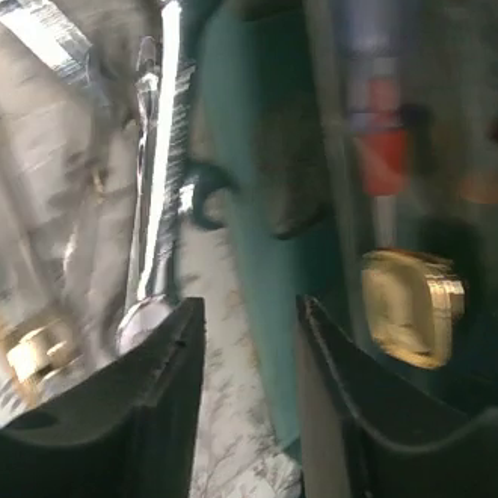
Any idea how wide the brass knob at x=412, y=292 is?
roughly 29 mm
